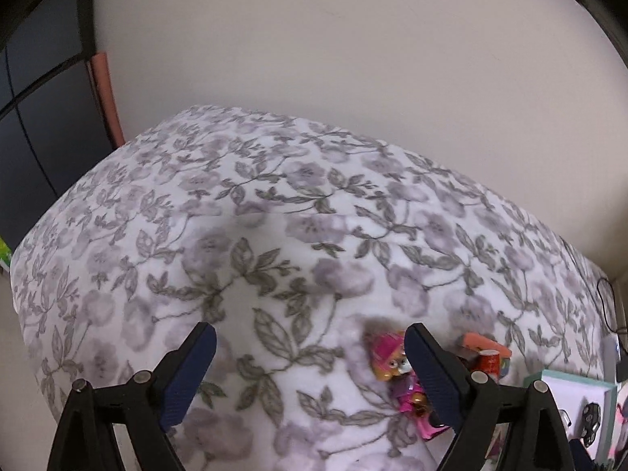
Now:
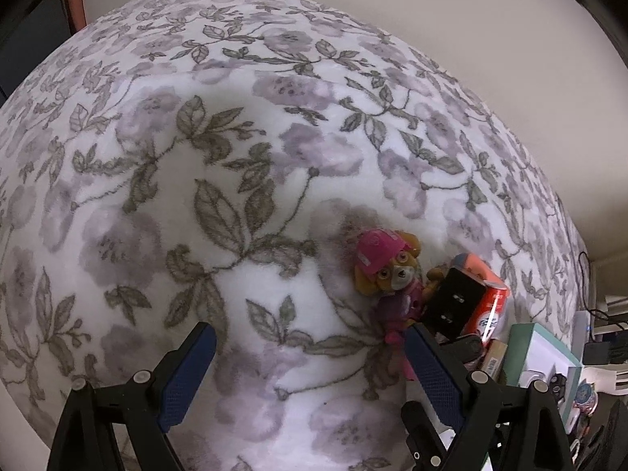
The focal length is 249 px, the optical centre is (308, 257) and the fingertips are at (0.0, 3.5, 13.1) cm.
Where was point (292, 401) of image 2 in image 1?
[331, 459]
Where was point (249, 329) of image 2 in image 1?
[299, 410]
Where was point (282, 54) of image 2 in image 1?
[303, 191]
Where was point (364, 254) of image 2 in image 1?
[379, 351]
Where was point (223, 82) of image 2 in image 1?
[262, 226]
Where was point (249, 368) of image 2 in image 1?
[299, 437]
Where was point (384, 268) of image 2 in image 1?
[393, 360]
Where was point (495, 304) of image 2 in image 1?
[491, 367]
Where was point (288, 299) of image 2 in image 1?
[326, 388]
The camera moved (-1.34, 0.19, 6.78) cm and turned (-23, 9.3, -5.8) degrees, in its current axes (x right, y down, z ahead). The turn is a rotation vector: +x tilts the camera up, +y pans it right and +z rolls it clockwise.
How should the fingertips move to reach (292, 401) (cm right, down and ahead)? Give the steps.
In image 1: (331, 459)
Lens distortion: too large to triangulate
Depth by eye ~ 13.4 cm
Right of the camera ~ -1.0 cm
Down from the camera ~ 8.8 cm
From the fingertips = (right, down, depth) - fingertips = (-1.0, 8.8, 13.4) - (0.0, 3.5, 13.1) = (-1.0, 5.3, 0.3) cm
Between the fingers? no
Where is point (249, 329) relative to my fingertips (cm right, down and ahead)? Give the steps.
In image 1: (299, 410)
Lens distortion: too large to triangulate
Depth by eye ~ 13.9 cm
Right of the camera ~ -3.5 cm
Down from the camera ~ 4.2 cm
From the fingertips = (right, down, depth) - fingertips = (-3.5, 4.2, 13.9) - (0.0, 3.5, 13.1) = (-3.5, 0.7, 0.8) cm
Between the fingers? maybe
